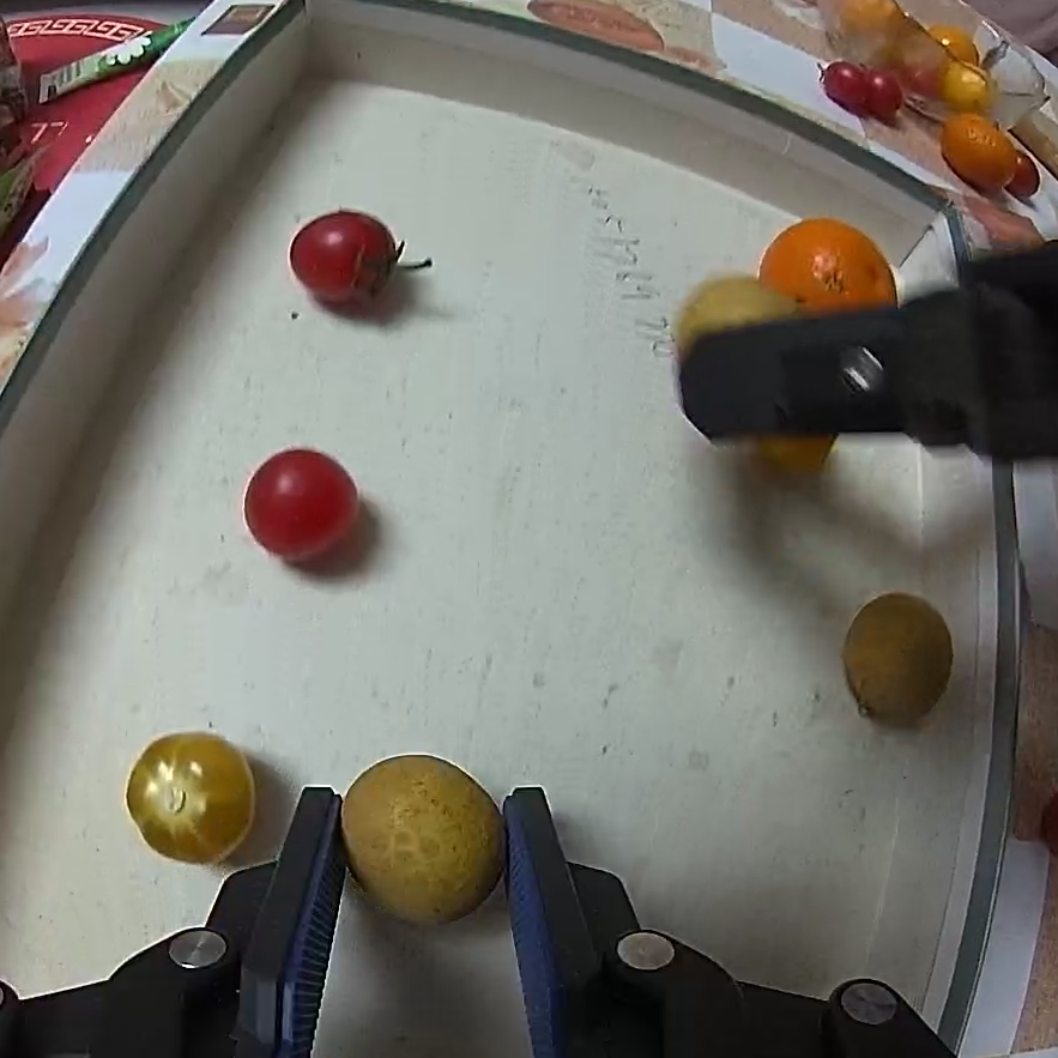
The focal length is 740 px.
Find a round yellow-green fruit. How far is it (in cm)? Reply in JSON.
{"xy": [423, 836], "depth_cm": 10.7}
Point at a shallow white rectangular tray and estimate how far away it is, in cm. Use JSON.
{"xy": [227, 78], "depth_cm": 14.5}
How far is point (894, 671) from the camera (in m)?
0.131
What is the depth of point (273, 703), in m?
0.138
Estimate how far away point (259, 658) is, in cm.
14.0
